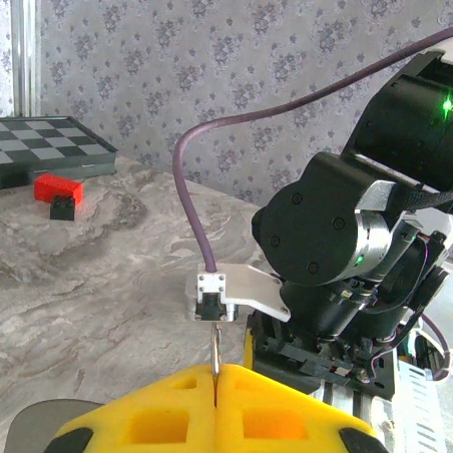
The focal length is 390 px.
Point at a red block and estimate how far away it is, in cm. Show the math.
Location: (48, 185)
Edge pixels: (34, 184), (81, 197)
Span in pixels = √((81 − 34)² + (197 − 184)²) = 49 px
Real span ≈ 6.8 cm
Depth = focal length × real span ÷ span in pixels = 390 × 6.8 ÷ 49 = 54.1 cm
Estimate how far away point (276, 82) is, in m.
0.699
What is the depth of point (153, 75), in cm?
77.0
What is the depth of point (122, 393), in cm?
33.9
